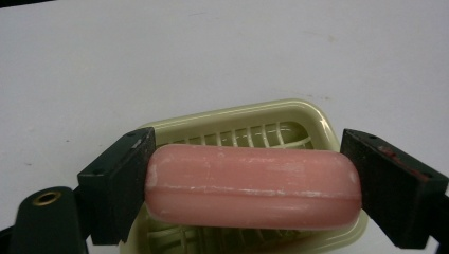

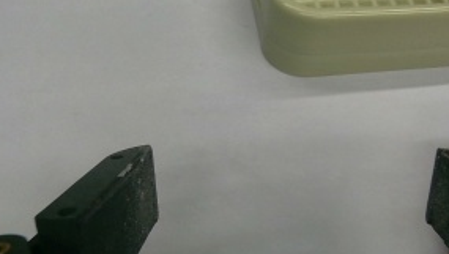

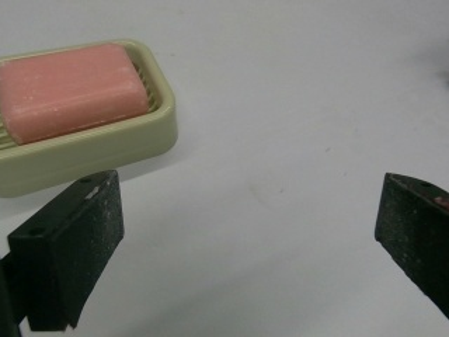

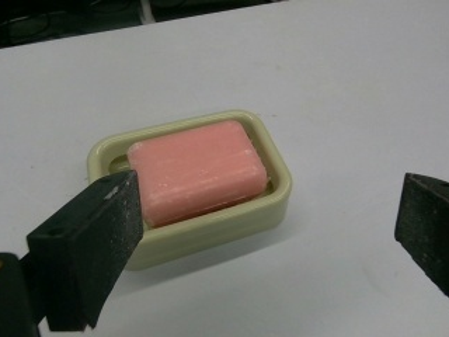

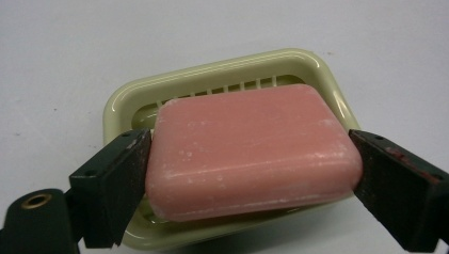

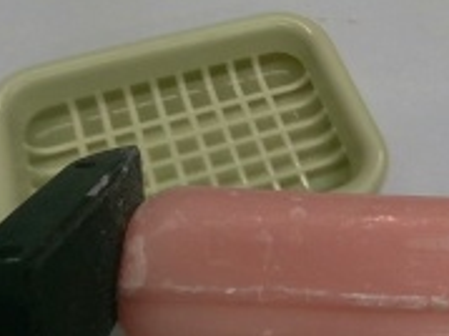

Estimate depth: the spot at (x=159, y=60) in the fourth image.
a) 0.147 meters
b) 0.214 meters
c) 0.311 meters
c)
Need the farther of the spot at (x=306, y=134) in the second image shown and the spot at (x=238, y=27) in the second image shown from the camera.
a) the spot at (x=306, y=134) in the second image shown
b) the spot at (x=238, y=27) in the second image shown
b)
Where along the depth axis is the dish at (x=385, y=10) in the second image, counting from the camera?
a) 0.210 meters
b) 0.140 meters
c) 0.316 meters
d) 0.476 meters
b)
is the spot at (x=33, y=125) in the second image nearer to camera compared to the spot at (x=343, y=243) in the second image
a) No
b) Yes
a)
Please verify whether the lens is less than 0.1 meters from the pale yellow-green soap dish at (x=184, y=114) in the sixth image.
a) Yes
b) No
b)
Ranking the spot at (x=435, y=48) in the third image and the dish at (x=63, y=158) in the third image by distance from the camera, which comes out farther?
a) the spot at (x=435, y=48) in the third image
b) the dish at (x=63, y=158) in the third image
a)
